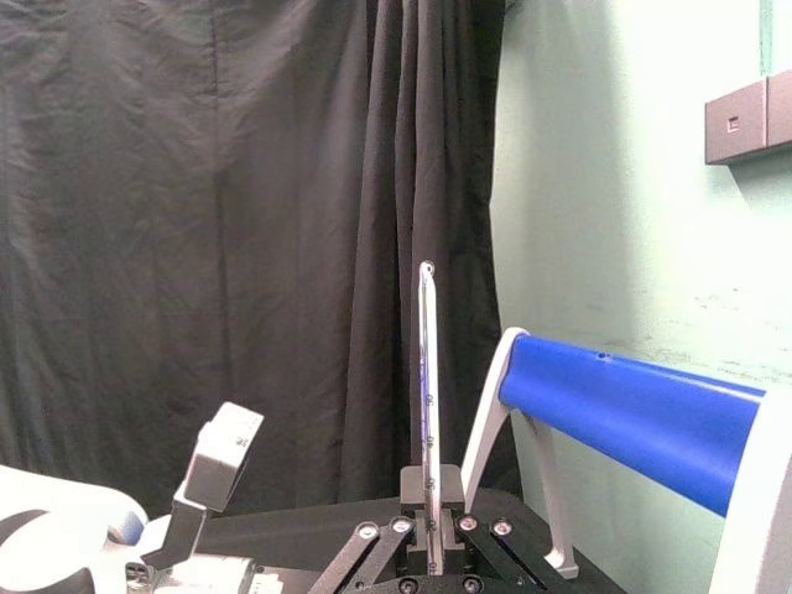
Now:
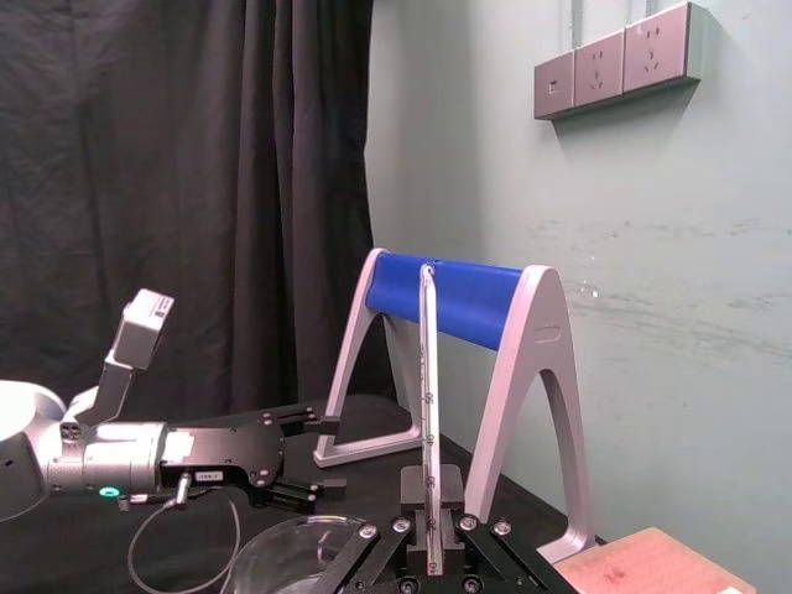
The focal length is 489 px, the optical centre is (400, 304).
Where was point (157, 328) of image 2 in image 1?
[236, 464]
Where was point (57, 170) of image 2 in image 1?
[194, 234]
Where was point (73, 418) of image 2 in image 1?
[140, 559]
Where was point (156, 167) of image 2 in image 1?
[281, 229]
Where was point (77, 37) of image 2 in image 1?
[220, 114]
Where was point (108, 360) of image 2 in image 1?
[177, 498]
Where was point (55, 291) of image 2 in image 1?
[184, 349]
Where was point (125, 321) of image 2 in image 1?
[196, 454]
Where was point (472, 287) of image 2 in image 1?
[665, 405]
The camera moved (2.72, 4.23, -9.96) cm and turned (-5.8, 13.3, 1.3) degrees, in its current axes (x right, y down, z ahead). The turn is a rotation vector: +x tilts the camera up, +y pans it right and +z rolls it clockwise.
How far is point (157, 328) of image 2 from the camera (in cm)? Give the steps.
In image 1: (236, 464)
Lens distortion: small
Corrected for the turn = (236, 464) rotated by (5.8, -13.3, -1.3) degrees = (107, 431)
Disparity in y = 431 - 328 = 103 px
Pixels from centre = 431 - 304 = 127 px
Depth = (focal length * move down - pixels from centre * move ahead) / disparity = (489 * 4.23 - 127 * (-9.96)) / 103 = (2068.47 - (-1264.92)) / 103 = 3333.39 / 103 = 32.4 cm
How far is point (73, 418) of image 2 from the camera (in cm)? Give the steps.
In image 1: (140, 559)
Lens distortion: small
Corrected for the turn = (140, 559) rotated by (5.8, -13.3, -1.3) degrees = (-3, 543)
Disparity in y = 543 - 418 = 125 px
Pixels from centre = 543 - 304 = 239 px
Depth = (focal length * move down - pixels from centre * move ahead) / disparity = (489 * 4.23 - 239 * (-9.96)) / 125 = (2068.47 - (-2380.44)) / 125 = 4448.91 / 125 = 35.6 cm
